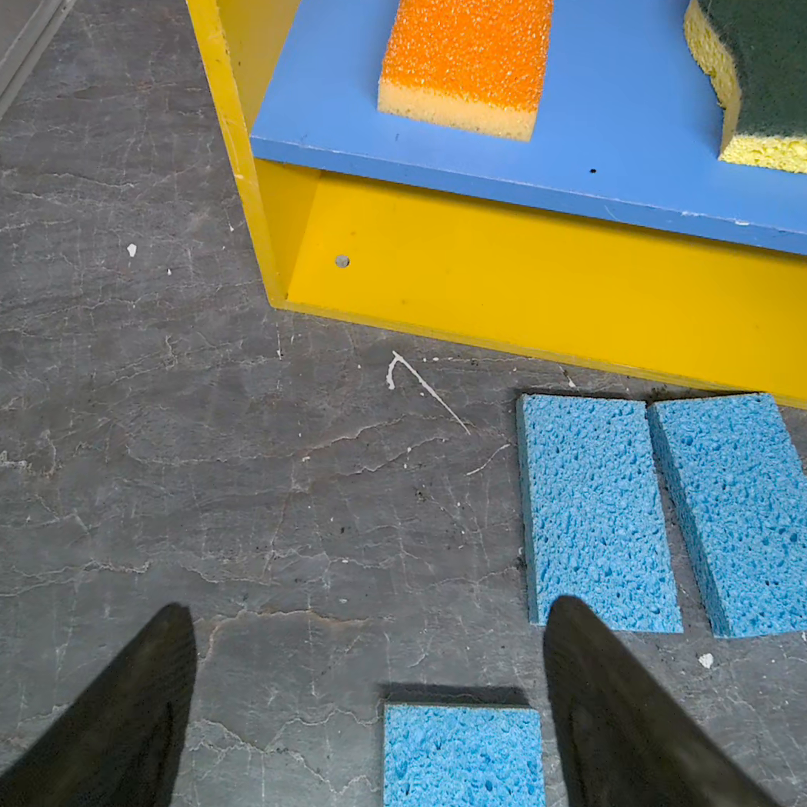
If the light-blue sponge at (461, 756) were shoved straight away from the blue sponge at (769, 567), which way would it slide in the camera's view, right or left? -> left
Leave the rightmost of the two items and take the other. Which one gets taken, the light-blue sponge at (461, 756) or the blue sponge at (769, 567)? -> the light-blue sponge
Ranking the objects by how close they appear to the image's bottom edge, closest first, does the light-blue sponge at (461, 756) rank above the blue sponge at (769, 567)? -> yes
